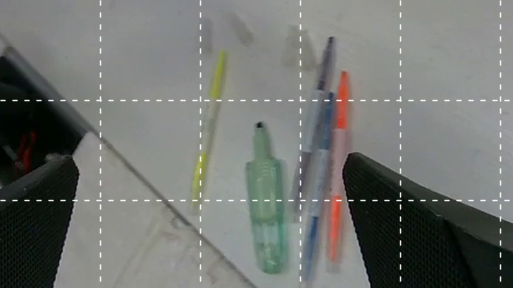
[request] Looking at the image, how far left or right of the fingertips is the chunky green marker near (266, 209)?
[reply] 1.6 inches right, more or less.
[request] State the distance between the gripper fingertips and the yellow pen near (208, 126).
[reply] The fingertips are 9.6 inches from the yellow pen near (208, 126).
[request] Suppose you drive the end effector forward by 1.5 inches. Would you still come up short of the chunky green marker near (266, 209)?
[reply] yes
